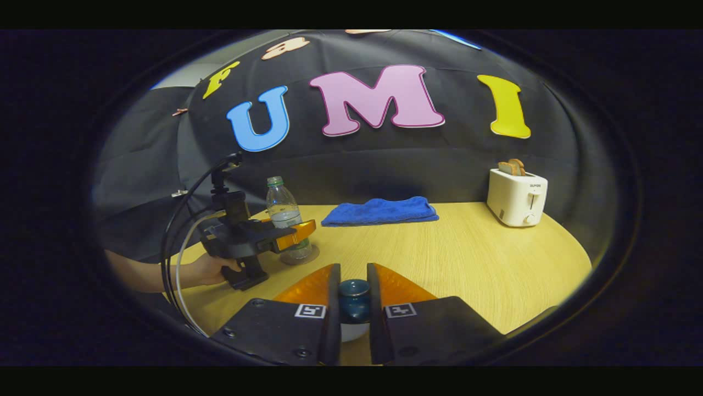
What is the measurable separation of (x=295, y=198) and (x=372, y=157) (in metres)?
0.371

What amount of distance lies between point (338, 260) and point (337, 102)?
517 millimetres

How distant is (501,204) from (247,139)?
937mm

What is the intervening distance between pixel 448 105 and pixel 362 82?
27.3 cm

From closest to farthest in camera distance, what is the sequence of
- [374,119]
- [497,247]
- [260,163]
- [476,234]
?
1. [497,247]
2. [476,234]
3. [374,119]
4. [260,163]

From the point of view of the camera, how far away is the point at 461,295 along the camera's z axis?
0.206m

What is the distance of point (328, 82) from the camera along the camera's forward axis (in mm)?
443

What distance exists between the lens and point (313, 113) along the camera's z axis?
0.506 m

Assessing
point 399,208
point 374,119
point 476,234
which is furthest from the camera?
point 399,208

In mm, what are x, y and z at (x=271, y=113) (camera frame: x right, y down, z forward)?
(-305, -380, 527)

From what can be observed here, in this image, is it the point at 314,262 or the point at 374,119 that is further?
the point at 374,119

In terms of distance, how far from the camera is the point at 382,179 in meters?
0.575

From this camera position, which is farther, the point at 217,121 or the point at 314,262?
the point at 217,121

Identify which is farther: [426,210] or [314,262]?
[426,210]

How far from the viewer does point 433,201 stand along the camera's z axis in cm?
57.6

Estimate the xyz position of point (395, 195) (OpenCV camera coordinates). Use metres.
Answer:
(0.151, -0.028, 0.598)

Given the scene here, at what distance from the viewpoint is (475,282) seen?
0.220m

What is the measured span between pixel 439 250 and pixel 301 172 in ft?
1.777

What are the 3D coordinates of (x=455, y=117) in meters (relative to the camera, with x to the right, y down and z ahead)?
(0.308, -0.286, 0.400)

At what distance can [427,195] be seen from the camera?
568mm

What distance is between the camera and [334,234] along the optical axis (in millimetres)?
488

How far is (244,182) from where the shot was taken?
2.305ft

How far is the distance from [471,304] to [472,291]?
3.0 centimetres
